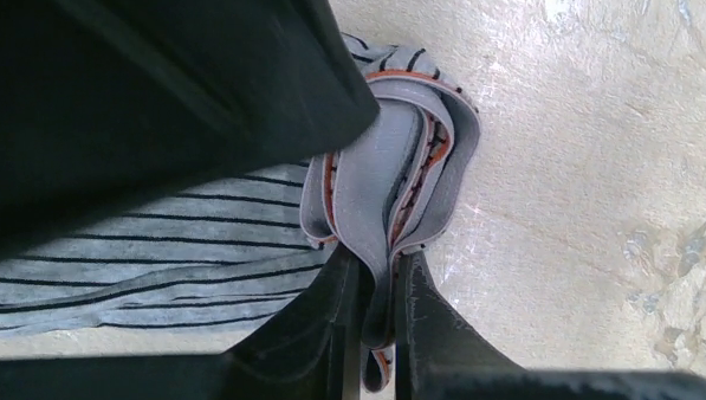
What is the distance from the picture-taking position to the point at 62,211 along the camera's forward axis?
0.08 metres

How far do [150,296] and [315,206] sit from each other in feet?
0.20

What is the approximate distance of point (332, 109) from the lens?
0.328 feet

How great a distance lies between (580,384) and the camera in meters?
0.03

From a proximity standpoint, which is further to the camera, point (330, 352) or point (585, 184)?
point (585, 184)

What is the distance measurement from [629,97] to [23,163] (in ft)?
0.54

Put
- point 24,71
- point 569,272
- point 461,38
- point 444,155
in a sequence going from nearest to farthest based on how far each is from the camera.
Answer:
1. point 24,71
2. point 444,155
3. point 461,38
4. point 569,272

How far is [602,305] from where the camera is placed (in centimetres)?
17.9

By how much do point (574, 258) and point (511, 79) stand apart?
67mm

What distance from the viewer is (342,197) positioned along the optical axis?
13.0 cm

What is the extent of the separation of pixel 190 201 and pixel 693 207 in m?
0.17

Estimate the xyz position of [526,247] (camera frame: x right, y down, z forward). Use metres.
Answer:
(0.060, 0.016, 0.171)

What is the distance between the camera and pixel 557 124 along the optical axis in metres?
0.16

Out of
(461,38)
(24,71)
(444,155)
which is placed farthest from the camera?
(461,38)

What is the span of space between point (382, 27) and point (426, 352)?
0.10 metres

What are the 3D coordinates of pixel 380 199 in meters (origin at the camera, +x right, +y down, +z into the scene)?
(0.007, 0.000, 0.132)

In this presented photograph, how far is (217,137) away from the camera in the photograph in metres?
0.09

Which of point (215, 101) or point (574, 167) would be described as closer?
point (215, 101)

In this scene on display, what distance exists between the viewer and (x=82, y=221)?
0.08 m

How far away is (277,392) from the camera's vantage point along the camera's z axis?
0.04 meters

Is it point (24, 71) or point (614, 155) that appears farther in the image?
point (614, 155)

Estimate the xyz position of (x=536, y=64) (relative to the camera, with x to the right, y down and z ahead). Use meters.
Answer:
(0.058, -0.043, 0.155)
